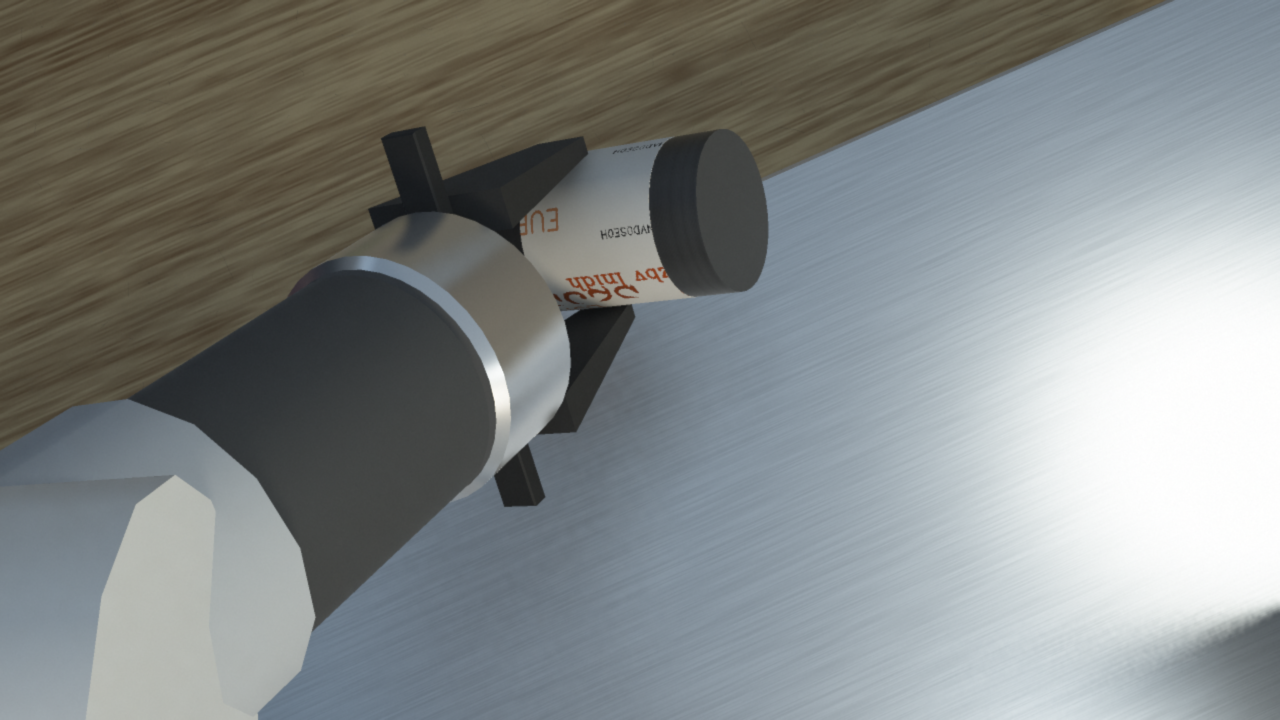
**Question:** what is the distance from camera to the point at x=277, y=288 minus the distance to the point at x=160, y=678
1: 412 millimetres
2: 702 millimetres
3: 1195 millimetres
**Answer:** 3

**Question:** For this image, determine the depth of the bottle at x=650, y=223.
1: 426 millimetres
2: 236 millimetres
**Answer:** 1

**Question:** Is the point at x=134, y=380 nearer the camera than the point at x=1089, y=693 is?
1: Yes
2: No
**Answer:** 2

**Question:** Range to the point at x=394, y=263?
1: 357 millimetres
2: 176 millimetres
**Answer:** 1

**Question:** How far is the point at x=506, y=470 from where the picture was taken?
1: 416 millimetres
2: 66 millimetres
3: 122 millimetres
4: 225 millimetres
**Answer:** 1

